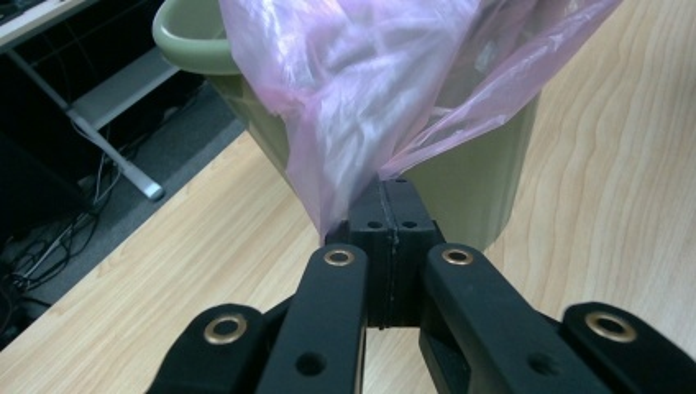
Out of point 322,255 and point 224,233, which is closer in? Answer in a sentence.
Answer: Point 322,255 is closer to the camera.
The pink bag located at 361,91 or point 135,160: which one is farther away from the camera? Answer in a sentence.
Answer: That's point 135,160.
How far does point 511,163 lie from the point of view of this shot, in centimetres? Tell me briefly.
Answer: 20.2 centimeters, roughly.
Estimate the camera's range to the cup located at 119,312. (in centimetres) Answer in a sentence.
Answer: I can't see the cup here.
